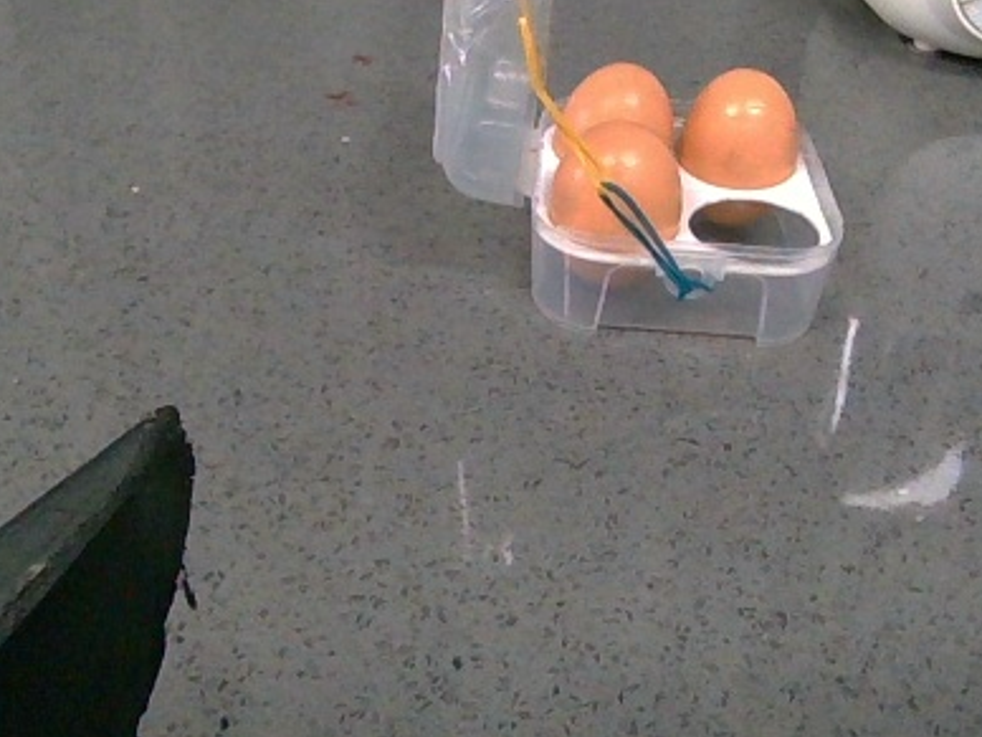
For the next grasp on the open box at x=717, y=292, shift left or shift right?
right
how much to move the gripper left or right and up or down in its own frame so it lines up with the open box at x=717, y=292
right: 56mm, then down: 105mm
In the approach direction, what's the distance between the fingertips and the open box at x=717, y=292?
about 188mm
